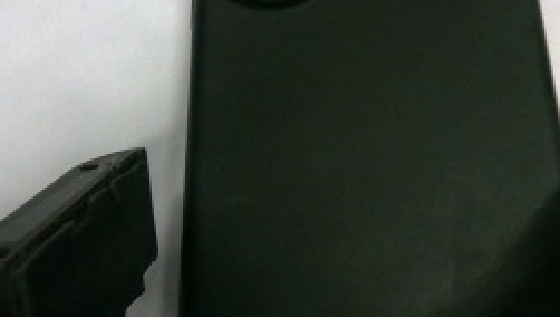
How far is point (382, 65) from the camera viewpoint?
0.101 meters

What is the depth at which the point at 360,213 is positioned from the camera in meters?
0.085

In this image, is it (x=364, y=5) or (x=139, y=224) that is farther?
(x=364, y=5)

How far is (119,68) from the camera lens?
11.5 centimetres

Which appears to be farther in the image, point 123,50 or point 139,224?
point 123,50

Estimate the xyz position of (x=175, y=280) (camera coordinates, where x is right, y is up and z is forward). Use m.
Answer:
(-0.019, -0.023, 0.094)

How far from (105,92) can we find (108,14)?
20 millimetres

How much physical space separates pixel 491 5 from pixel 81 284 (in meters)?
0.097

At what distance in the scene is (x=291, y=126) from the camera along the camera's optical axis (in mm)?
99

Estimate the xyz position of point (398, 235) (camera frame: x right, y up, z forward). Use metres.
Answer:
(0.021, -0.013, 0.083)

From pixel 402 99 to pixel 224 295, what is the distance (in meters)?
0.052

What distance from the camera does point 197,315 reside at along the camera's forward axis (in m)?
0.083

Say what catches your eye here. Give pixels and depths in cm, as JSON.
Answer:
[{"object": "black phone case", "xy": [373, 164], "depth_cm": 8.7}]

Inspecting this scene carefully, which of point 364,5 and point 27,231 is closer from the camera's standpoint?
point 27,231

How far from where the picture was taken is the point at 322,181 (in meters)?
0.087

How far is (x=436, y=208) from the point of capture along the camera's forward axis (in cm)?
8.4

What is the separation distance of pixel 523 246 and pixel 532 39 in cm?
4.8

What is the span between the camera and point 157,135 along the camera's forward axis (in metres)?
0.110
